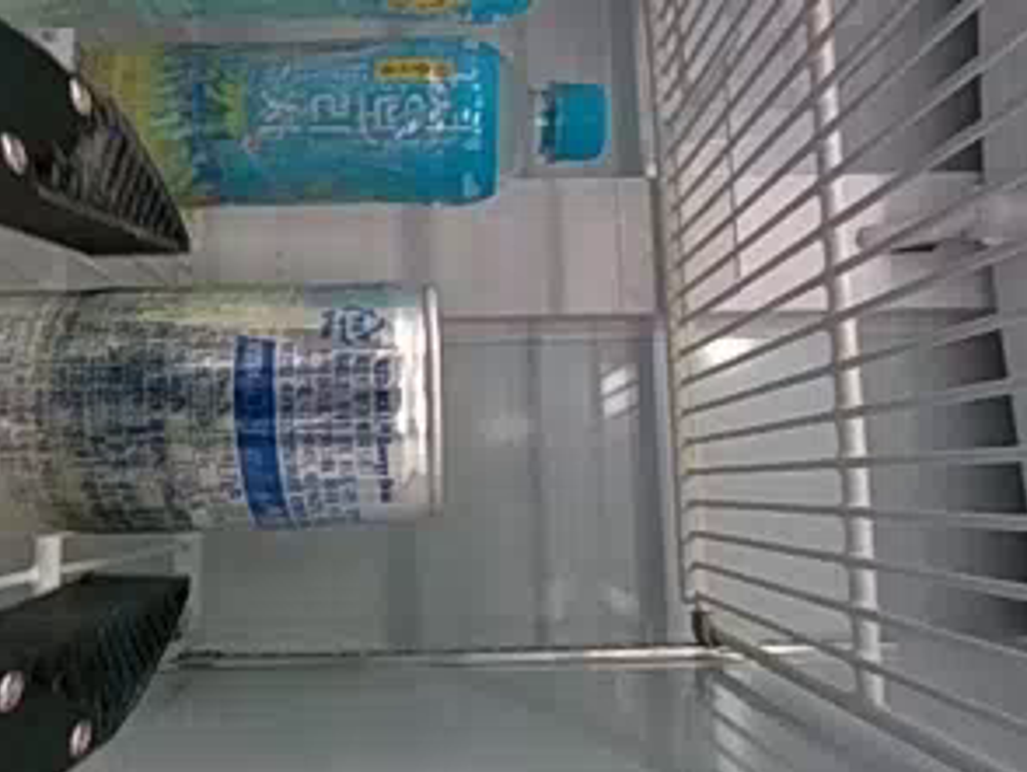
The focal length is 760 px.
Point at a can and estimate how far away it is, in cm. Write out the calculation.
Location: (200, 410)
Opposite edges: (121, 290), (126, 531)
Apparent size = sqrt((126 - 121)**2 + (531 - 290)**2) = 241 px
Real size ~ 4.9 cm
Distance from the camera = focal length * real size / apparent size = 760 * 4.9 / 241 = 15.5 cm
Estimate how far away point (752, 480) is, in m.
0.444
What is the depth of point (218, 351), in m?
0.145
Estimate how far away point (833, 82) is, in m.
0.274
